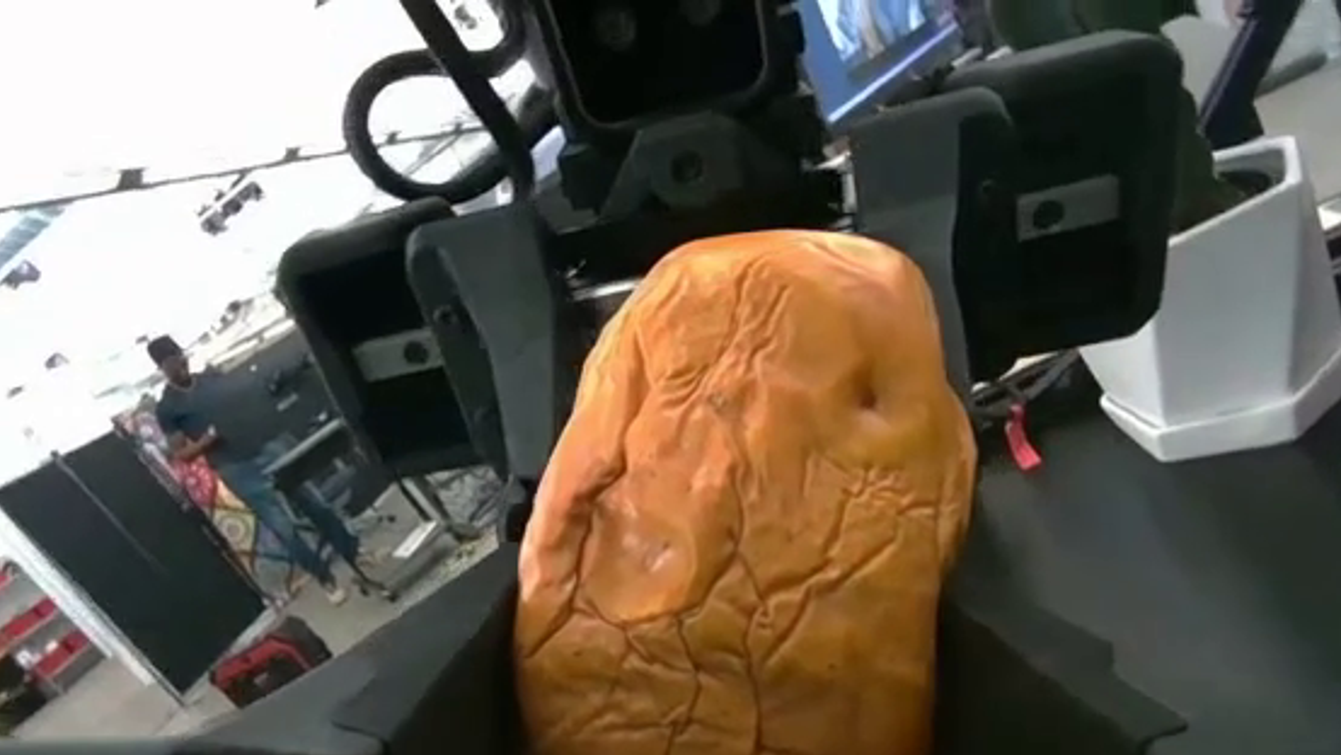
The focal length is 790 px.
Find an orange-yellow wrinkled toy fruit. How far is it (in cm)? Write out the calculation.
Location: (749, 516)
Endpoints: (525, 538), (945, 569)
Span in pixels = √((945 − 525)² + (569 − 538)²) = 421 px
Actual span ≈ 4.8 cm
Depth = focal length × actual span / span in pixels = 790 × 4.8 / 421 = 9.0 cm
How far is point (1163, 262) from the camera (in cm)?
15.8
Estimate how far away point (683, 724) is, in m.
0.084
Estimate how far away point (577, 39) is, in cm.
16.3
